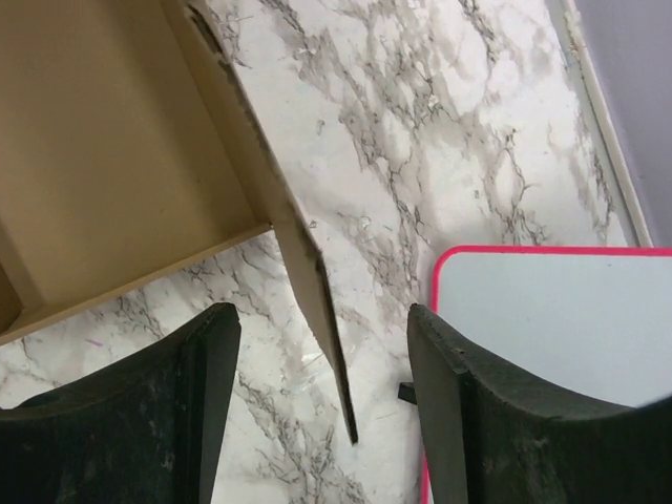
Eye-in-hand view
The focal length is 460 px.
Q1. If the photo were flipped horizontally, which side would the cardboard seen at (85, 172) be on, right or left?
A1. right

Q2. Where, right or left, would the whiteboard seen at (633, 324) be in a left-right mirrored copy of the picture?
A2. left

